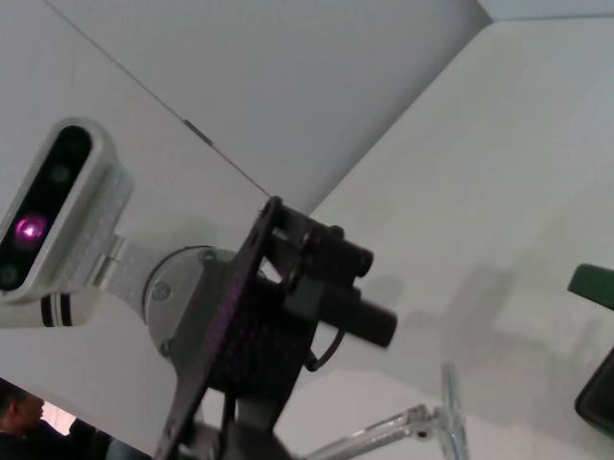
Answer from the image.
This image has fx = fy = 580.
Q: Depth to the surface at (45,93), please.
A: 24.8 in
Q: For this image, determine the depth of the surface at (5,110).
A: 24.5 in
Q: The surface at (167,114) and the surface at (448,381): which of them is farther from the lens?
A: the surface at (167,114)
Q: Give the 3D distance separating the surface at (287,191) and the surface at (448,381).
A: 15.1 in
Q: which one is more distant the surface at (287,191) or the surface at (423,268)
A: the surface at (287,191)
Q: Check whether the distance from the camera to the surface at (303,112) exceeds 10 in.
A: yes
